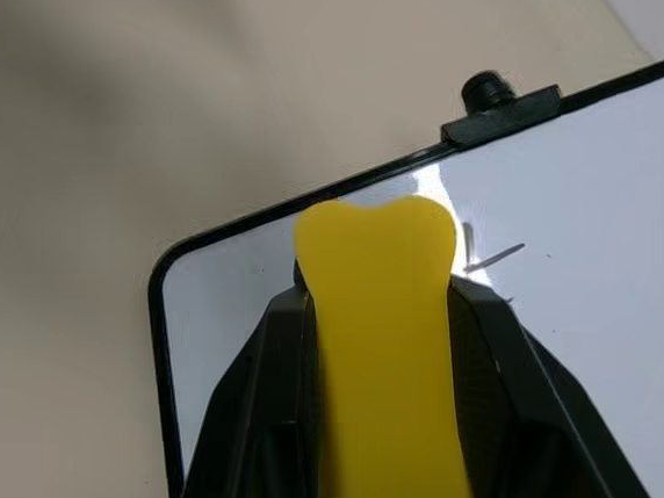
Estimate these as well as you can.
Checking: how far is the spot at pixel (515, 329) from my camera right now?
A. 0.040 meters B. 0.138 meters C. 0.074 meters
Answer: C.
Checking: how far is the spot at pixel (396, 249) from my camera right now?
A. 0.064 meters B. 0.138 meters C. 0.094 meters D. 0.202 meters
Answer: C.
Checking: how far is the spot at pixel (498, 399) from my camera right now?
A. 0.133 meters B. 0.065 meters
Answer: B.
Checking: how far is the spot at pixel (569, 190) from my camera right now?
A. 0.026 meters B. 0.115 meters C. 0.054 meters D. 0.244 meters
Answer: B.
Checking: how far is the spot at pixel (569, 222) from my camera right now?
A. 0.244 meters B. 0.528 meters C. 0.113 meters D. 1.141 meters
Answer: C.
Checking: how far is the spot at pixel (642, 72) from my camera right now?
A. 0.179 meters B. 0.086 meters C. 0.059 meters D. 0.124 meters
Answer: D.
